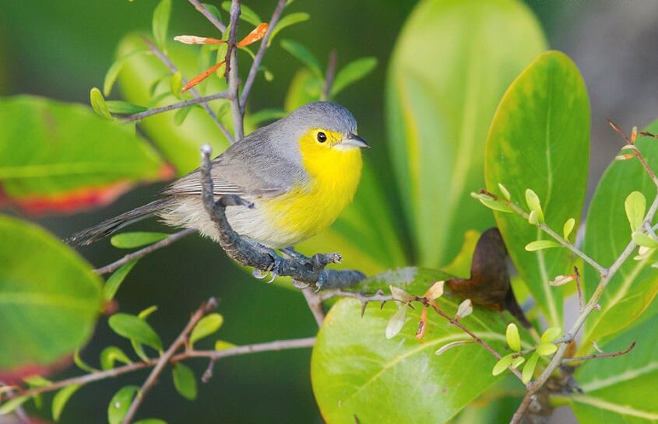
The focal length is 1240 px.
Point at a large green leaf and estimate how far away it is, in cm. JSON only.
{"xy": [541, 166], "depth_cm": 42.4}
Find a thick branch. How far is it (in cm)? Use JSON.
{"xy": [265, 254], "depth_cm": 42.5}
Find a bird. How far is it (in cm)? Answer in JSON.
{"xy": [269, 180], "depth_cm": 51.3}
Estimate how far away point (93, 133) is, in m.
0.297
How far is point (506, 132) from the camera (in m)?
0.419
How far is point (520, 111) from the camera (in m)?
0.418
